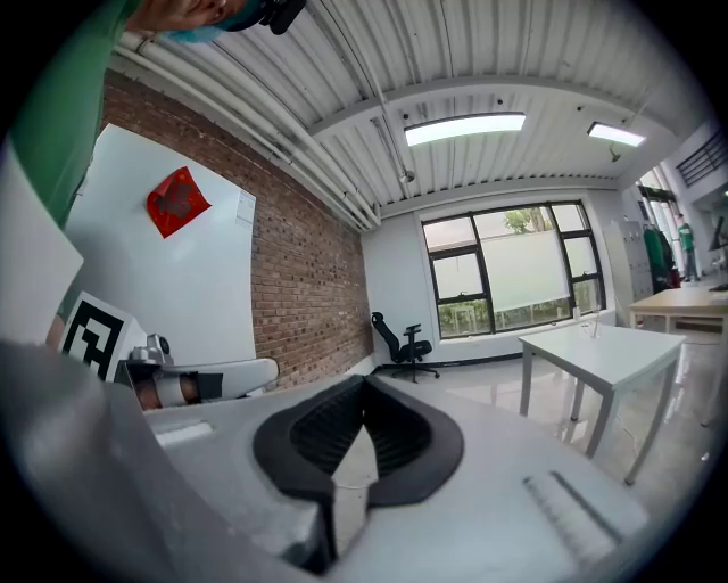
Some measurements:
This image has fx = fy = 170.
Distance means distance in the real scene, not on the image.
1. Say how far point <257, 159> is from point <464, 354>.
Approx. 3.53 m.
2. Say which is more distant from the camera: point <416, 153> or point <412, 167>.
Point <412, 167>.
3. Distance of point <331, 262> from camera < 4 m? Write 1 for yes and 0 for no.
1
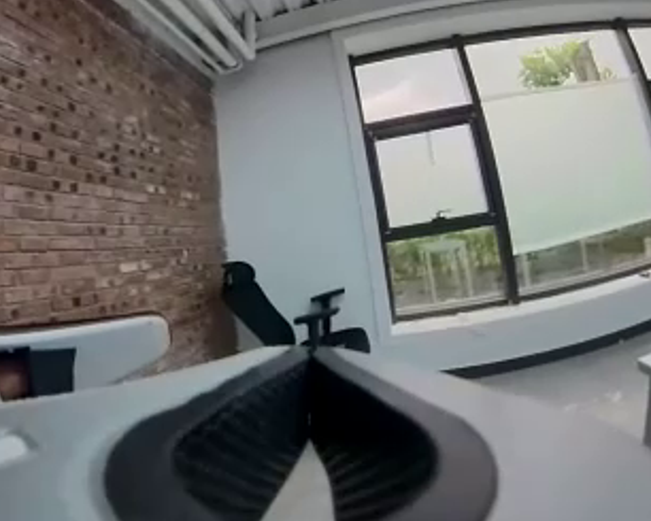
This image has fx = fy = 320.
4. Say how far point <522, 275> is from point <592, 49>.
Approx. 2.09 m.
5. Say which is more distant from the camera: point <120, 120> or point <366, 20>.
Point <366, 20>.
6. Distance of point <477, 147> from camera < 4.1 m? Write 1 for yes and 0 for no.
1
